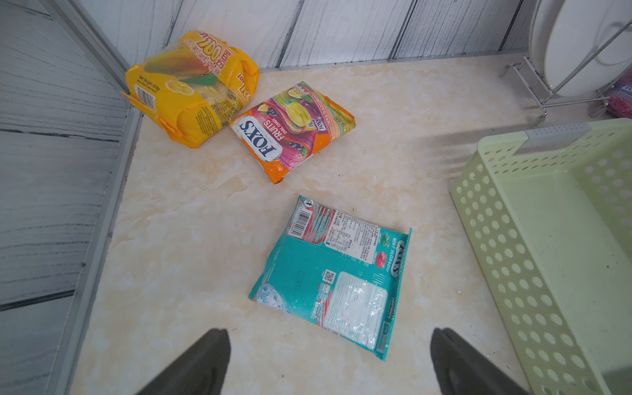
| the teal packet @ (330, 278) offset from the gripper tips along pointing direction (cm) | 12.8 |
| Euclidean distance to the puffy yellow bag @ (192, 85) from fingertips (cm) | 36.5 |
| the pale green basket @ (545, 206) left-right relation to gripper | right |
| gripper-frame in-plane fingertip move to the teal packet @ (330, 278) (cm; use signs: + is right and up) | (0.8, -9.1) |
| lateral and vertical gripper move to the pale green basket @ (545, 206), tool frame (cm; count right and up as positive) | (28.9, -3.8) |
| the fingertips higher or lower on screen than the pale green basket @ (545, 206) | lower |
